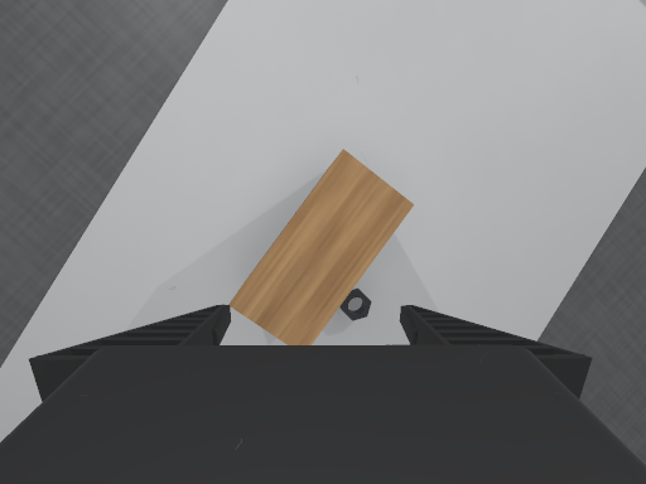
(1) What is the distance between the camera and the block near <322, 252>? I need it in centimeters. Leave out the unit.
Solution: 16.9
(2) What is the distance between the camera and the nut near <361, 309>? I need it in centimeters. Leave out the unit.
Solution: 23.4
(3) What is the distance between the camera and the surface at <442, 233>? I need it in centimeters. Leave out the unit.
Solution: 24.2
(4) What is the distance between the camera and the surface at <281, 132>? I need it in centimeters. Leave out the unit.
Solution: 22.5
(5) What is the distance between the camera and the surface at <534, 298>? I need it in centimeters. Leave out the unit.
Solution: 25.4
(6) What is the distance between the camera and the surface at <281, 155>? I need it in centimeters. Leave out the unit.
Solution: 22.6
